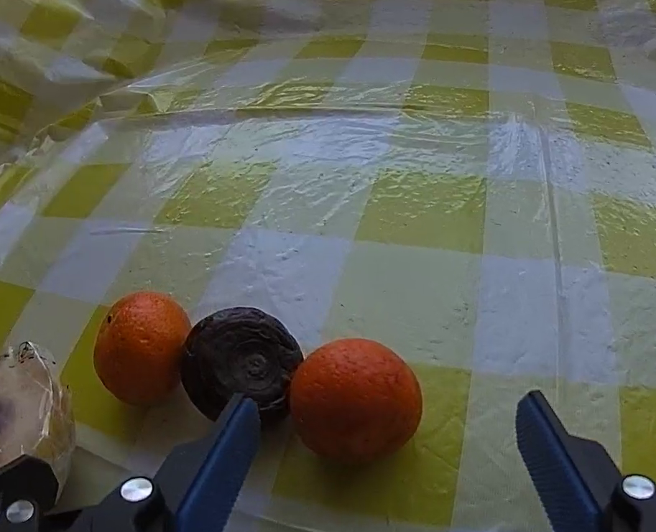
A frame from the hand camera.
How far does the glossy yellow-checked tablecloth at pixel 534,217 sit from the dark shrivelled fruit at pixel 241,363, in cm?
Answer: 14.6 cm
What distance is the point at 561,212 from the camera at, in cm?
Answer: 19.1 cm
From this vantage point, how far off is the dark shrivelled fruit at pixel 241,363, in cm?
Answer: 13.4 cm
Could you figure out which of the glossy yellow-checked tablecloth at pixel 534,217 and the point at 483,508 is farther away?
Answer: the glossy yellow-checked tablecloth at pixel 534,217
